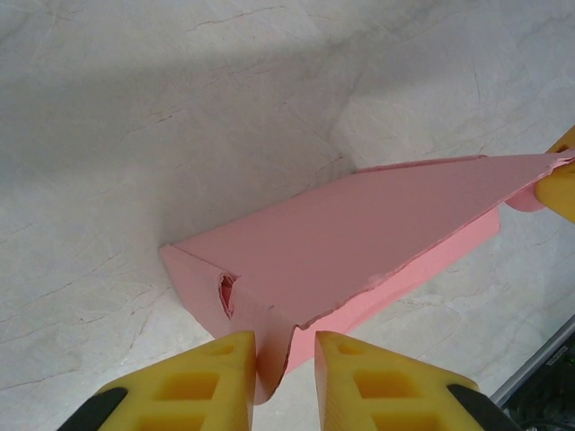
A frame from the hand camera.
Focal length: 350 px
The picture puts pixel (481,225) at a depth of 17.2 cm.
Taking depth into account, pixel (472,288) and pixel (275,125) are 25.4 cm apart.
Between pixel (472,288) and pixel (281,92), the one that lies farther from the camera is pixel (472,288).
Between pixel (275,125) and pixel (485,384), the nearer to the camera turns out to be pixel (275,125).
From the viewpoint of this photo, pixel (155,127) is 19.9 cm away.
